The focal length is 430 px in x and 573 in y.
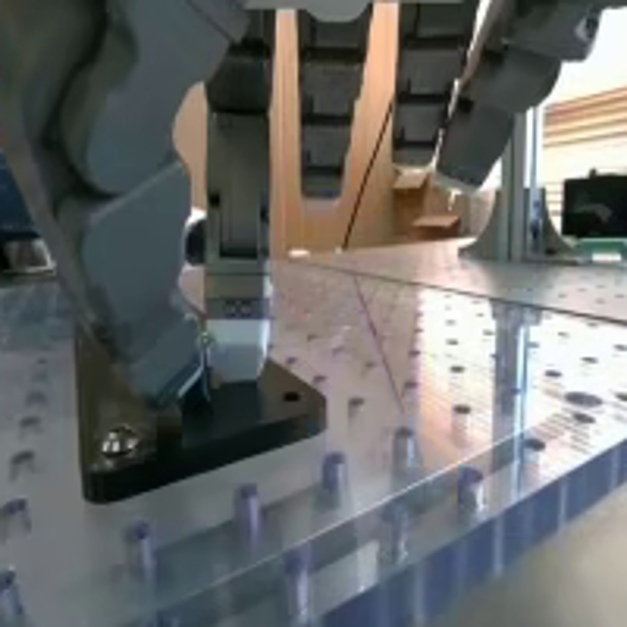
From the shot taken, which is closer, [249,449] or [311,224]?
[249,449]

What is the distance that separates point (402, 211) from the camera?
3.40 metres

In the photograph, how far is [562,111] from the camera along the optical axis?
249.8 cm

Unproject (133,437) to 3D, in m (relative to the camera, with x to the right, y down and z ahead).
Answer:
(-0.047, 0.024, 0.111)

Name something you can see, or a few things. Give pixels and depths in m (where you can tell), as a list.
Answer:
- smaller nut [202, 349]
- black bar [217, 453]: 0.112 m

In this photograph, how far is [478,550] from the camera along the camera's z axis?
91 mm

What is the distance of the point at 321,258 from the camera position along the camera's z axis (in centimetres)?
56.3

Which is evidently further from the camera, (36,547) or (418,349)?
(418,349)

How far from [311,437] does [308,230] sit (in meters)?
2.98

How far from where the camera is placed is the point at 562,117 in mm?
2499

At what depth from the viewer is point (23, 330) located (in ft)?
0.87

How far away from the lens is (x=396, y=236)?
11.369 ft

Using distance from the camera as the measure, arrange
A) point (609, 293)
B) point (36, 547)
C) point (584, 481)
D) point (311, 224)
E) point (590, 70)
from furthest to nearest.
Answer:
point (311, 224), point (590, 70), point (609, 293), point (584, 481), point (36, 547)

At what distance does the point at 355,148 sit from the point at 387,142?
1.027ft

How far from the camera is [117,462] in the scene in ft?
0.34

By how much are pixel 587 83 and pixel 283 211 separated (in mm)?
1880

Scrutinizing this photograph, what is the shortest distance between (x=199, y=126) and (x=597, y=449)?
267.9 centimetres

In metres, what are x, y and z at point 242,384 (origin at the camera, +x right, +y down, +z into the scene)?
(-0.024, 0.018, 0.144)
